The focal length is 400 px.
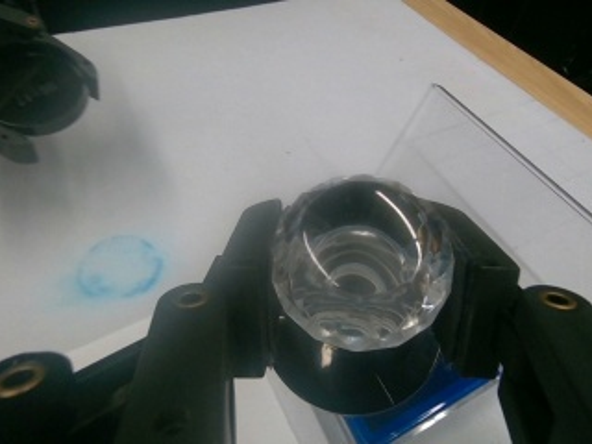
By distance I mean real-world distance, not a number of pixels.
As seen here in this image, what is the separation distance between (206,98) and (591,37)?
171.1 centimetres

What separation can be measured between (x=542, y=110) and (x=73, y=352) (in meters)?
0.419

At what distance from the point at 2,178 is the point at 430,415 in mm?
311

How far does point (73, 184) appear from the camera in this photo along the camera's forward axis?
11.35 inches

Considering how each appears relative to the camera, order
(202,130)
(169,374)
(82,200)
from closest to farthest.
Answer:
(169,374)
(82,200)
(202,130)

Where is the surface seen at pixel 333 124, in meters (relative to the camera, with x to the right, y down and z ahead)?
(0.033, -0.082, 0.340)

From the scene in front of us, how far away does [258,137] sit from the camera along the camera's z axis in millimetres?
326

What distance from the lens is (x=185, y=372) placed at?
56 millimetres

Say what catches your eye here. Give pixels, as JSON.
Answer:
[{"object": "clear faceted stamp handle", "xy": [357, 259]}]

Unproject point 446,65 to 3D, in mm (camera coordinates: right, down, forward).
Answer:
(157, -163, 409)

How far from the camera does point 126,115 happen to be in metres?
0.337

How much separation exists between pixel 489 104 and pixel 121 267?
34.1cm

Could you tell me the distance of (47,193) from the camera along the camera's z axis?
0.927 ft

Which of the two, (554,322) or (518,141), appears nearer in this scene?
(554,322)

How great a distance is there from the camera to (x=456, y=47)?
0.434m

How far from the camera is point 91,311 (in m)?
0.229

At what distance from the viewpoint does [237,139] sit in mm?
324

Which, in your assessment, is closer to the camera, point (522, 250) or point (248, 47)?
point (522, 250)
